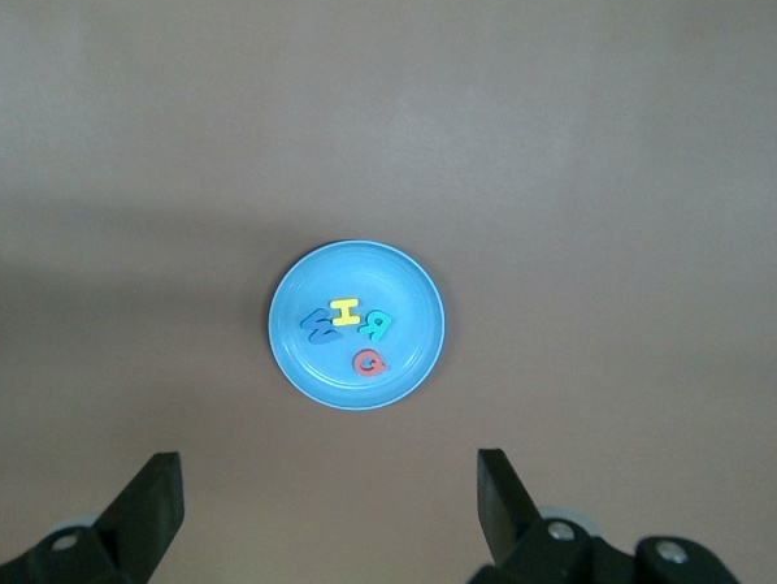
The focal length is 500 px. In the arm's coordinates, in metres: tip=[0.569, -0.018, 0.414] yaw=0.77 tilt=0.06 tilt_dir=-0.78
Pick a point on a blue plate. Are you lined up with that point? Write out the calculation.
Blue plate: pixel (356, 316)
Where the gripper would land: (350, 264)
Error right in the picture: about 0.006 m
Error up in the picture: about -0.060 m
Picture right, in the arm's axes = (cos(yaw), sin(yaw)) = (cos(0.77), sin(0.77)) = (0.718, 0.696)
Picture up, in the arm's axes = (-sin(yaw), cos(yaw)) = (-0.696, 0.718)
Move = error right * picture right + error up * picture up = 0.006 * (0.718, 0.696) + (-0.060) * (-0.696, 0.718) = (0.046, -0.039) m
Target = tip + move = (0.569, -0.018) + (0.046, -0.039) = (0.615, -0.057) m
Distance to move = sqrt(0.046^2 + (-0.039)^2) = 0.060 m
Lined up (within 0.02 m)? 0.060 >= 0.02, so no
